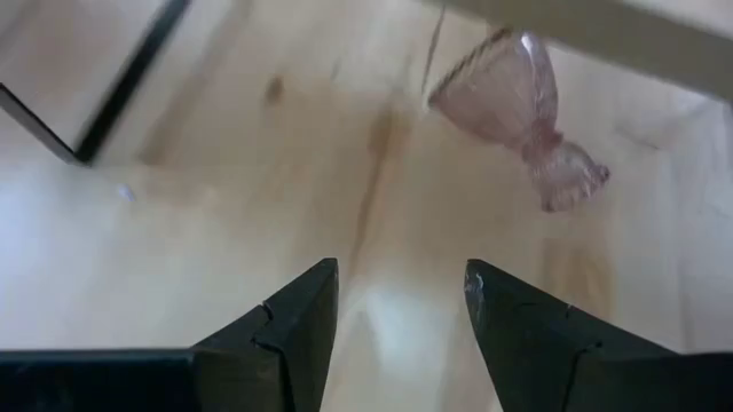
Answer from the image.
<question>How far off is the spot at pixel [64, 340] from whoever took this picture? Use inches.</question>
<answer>Around 6.9 in.</answer>
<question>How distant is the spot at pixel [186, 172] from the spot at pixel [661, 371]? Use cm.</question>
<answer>~23.9 cm</answer>
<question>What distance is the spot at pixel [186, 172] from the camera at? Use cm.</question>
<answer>Estimated at 22.6 cm.</answer>
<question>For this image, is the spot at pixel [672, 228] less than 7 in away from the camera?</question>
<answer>Nope</answer>
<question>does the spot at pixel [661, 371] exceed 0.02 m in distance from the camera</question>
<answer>Yep</answer>
